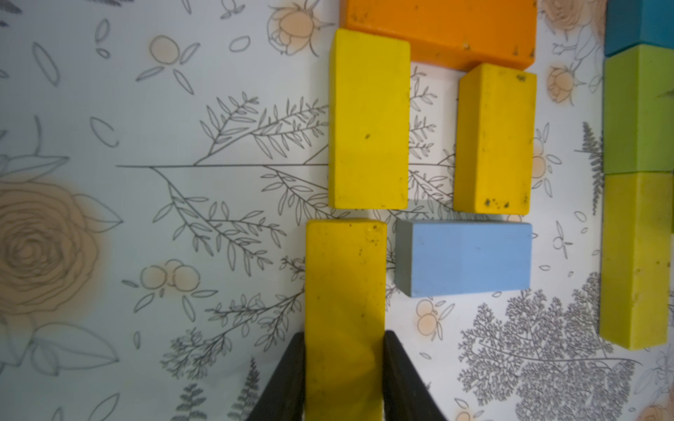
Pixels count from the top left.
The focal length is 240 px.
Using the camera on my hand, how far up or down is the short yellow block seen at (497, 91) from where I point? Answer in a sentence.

Nudge it 3.3 in up.

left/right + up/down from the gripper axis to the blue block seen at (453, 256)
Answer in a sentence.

It's 1.8 in to the right and 1.1 in up.

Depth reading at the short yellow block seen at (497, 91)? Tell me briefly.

About 3.9 in from the camera.

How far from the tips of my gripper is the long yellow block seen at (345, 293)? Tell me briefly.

roughly 1.0 in

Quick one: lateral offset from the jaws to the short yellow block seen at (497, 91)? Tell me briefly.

Probably 2.6 in to the right.

